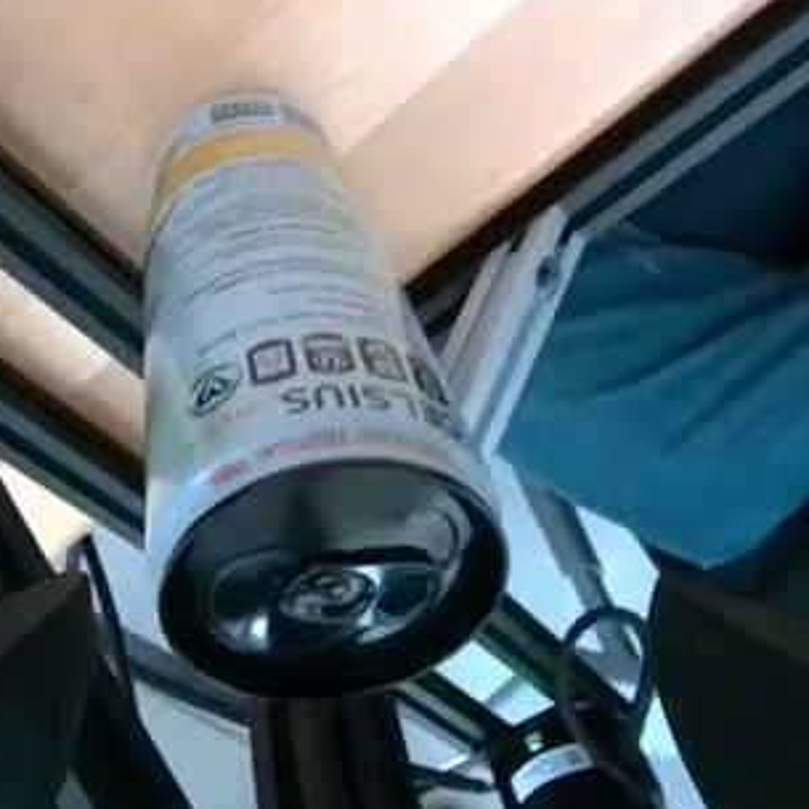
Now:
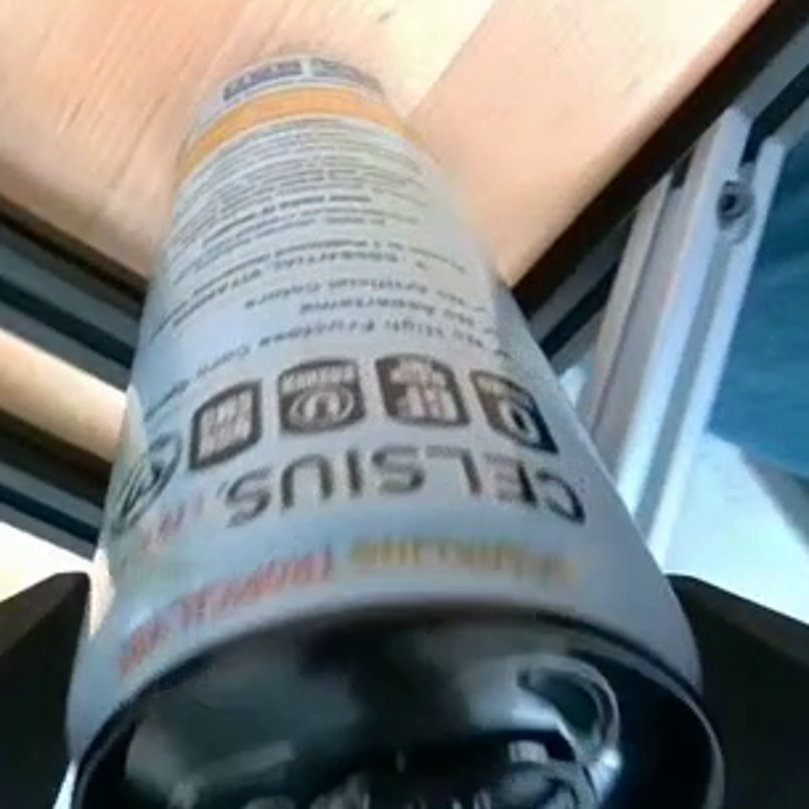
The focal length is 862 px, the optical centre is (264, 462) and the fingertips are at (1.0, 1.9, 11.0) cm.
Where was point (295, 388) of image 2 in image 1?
[313, 347]
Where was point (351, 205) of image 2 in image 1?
[326, 235]
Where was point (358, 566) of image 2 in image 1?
[358, 441]
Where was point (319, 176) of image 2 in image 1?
[301, 208]
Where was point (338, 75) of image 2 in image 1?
[298, 123]
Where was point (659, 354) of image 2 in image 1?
[481, 373]
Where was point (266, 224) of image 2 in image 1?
[272, 237]
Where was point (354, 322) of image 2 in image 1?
[341, 314]
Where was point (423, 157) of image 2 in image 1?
[357, 204]
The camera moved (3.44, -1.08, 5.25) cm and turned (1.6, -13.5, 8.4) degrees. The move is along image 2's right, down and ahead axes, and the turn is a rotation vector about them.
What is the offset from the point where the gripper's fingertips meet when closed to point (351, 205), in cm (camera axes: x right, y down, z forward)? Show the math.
Same point in image 1: (326, 235)
Lens distortion: small
With the camera's turn undone = (326, 235) rotated by (-1.6, 13.5, -8.4) degrees = (502, 230)
Parallax in x = 502 - 351 = 151 px
Pixels from centre = 502 - 264 = 238 px
Depth = (focal length * move right - pixels from centre * move ahead) / parallax = (862 * 3.44 - 238 * 5.25) / 151 = (2965.28 - 1249.5) / 151 = 1715.78 / 151 = 11.4 cm
Right of the camera = (x - centre x) * depth / focal length = (351 - 264) * 11.4 / 862 = 1.2 cm
Down from the camera = (y - centre y) * depth / focal length = (205 - 462) * 11.4 / 862 = -3.4 cm
From the fingertips = (right, down, depth) - fingertips = (1.2, -3.4, 11.4) - (1.0, 1.9, 11.0) = (0.2, -5.3, 0.4) cm
Between the fingers? no
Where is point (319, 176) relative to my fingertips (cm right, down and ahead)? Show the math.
Same point in image 1: (301, 208)
Lens distortion: small
With the camera's turn undone = (301, 208) rotated by (-1.6, 13.5, -8.4) degrees = (471, 208)
Parallax in x = 471 - 319 = 152 px
Pixels from centre = 471 - 264 = 207 px
Depth = (focal length * move right - pixels from centre * move ahead) / parallax = (862 * 3.44 - 207 * 5.25) / 152 = (2965.28 - 1086.75) / 152 = 1878.53 / 152 = 12.4 cm
Right of the camera = (x - centre x) * depth / focal length = (319 - 264) * 12.4 / 862 = 0.8 cm
Down from the camera = (y - centre y) * depth / focal length = (176 - 462) * 12.4 / 862 = -4.1 cm
From the fingertips = (right, down, depth) - fingertips = (0.8, -4.1, 12.4) - (1.0, 1.9, 11.0) = (-0.2, -6.0, 1.4) cm
Between the fingers? no
